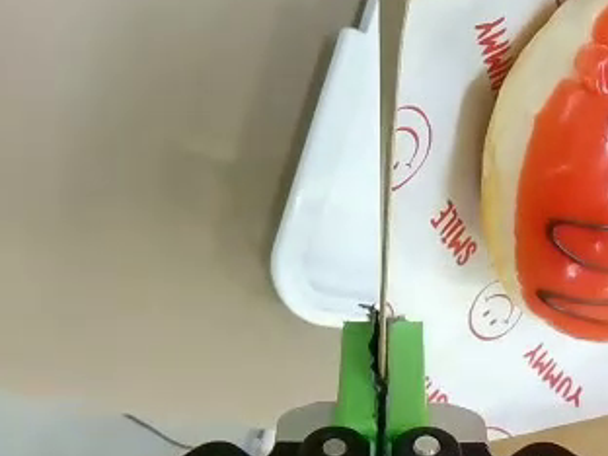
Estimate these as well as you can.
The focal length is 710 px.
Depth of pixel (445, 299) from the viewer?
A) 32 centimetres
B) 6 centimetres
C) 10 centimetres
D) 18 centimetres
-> D) 18 centimetres
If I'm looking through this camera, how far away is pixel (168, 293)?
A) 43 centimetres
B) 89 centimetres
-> A) 43 centimetres
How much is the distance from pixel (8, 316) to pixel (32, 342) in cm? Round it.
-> 2 centimetres
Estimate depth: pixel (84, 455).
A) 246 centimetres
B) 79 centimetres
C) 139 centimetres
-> C) 139 centimetres
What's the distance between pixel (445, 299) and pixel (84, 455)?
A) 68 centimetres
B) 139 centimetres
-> B) 139 centimetres
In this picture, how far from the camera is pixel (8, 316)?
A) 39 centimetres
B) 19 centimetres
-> A) 39 centimetres
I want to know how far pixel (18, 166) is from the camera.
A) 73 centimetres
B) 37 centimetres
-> B) 37 centimetres
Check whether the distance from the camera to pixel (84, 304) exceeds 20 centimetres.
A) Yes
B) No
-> A) Yes
